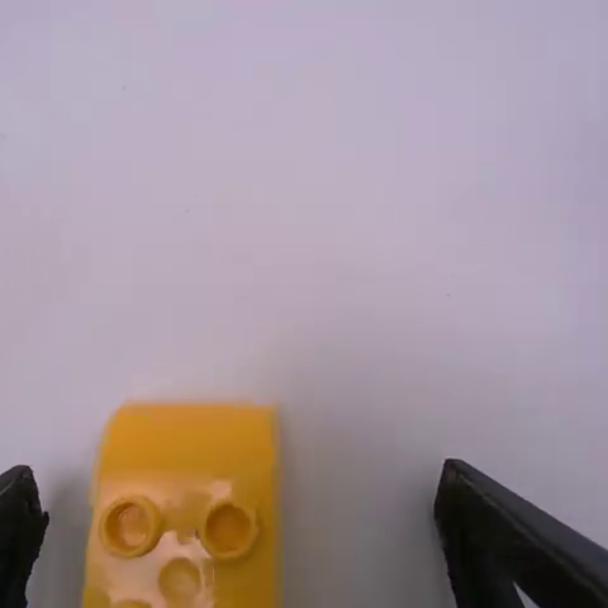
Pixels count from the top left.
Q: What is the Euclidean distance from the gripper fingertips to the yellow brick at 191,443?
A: My estimate: 0.6 inches.
